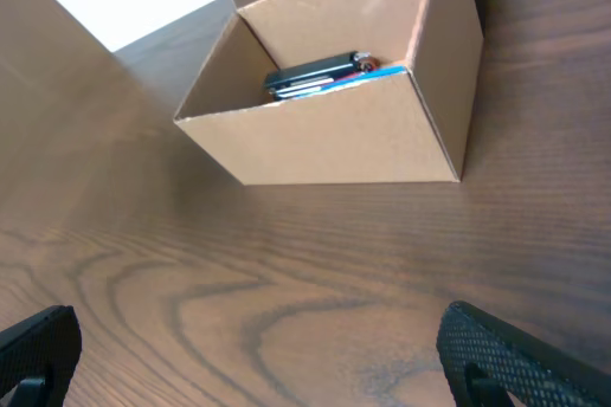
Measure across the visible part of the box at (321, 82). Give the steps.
Actual span ≈ 21.2 cm
Endpoints: (194, 82), (475, 82)
Span in pixels = 475 - 194 = 281 px
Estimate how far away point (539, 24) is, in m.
0.27
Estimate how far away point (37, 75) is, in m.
0.91
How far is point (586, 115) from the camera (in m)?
0.22
